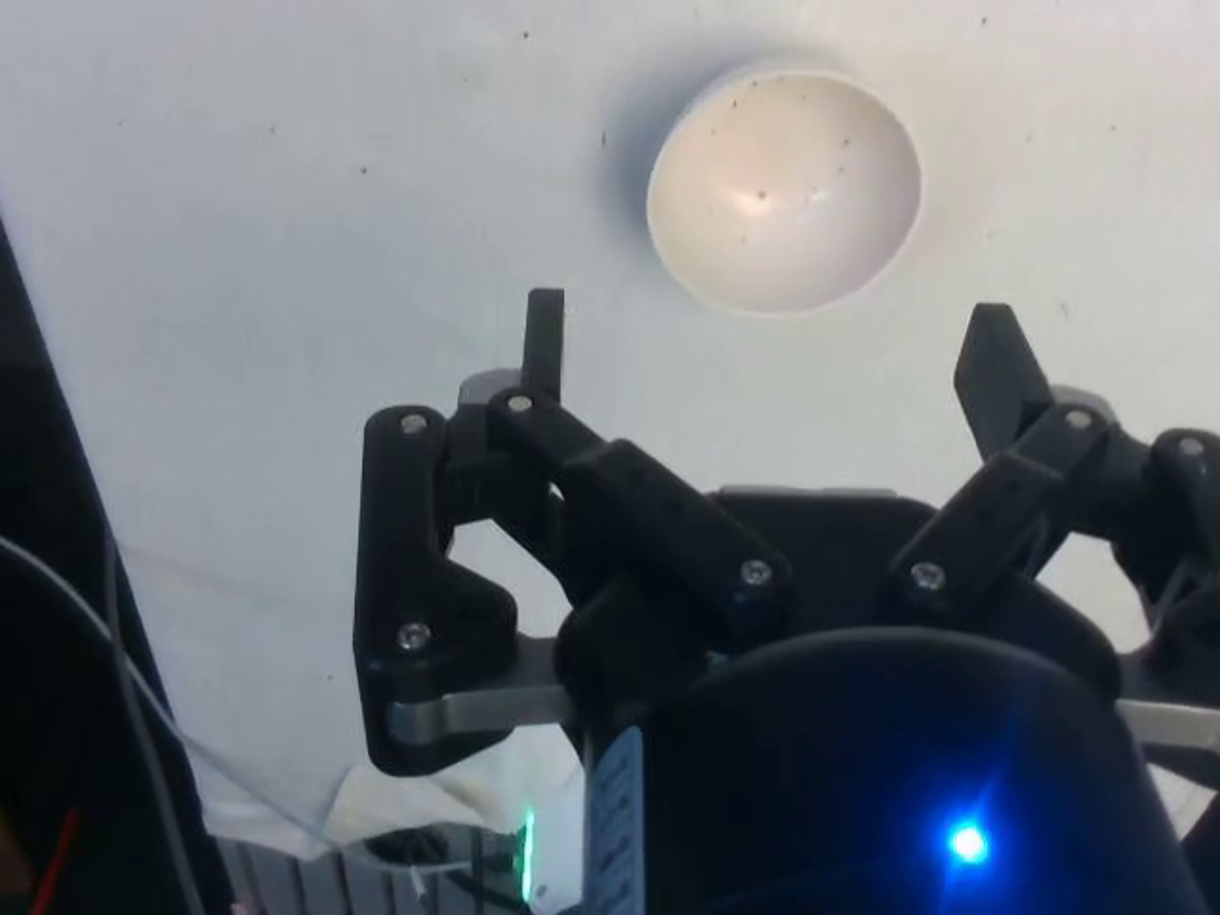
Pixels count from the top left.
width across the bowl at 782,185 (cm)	12
